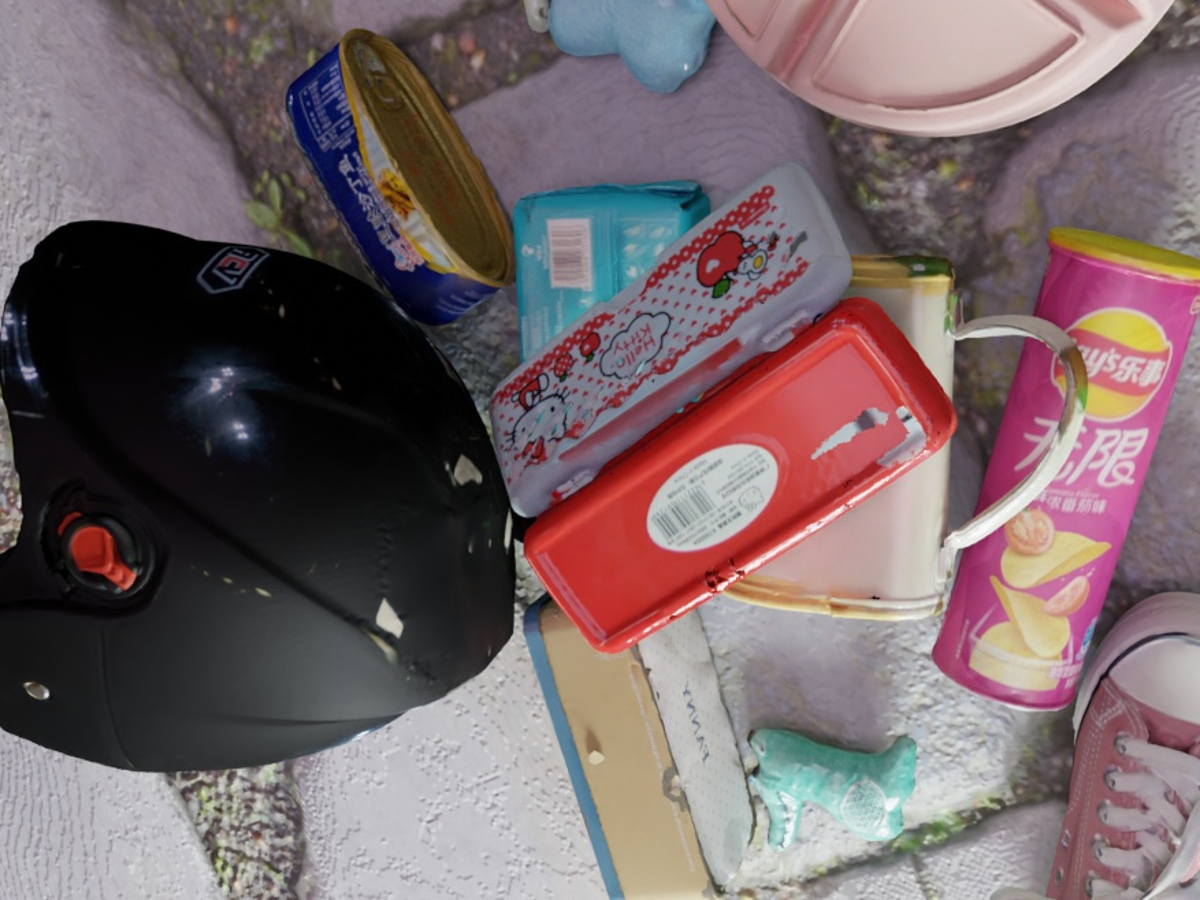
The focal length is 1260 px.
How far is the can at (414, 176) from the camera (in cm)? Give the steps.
Opposite edges: (324, 55), (480, 302)
True size: about 14.9 cm
Size in the image = sqrt((480 - 324)^2 + (302 - 55)^2) = 292 px
Distance = focal length * true size / size in the image = 1260 * 14.9 / 292 = 64.3 cm
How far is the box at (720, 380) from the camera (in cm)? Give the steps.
Opposite edges: (528, 563), (900, 330)
True size: about 19.5 cm
Size in the image = sqrt((900 - 528)^2 + (563 - 330)^2) = 439 px
Distance = focal length * true size / size in the image = 1260 * 19.5 / 439 = 56.0 cm
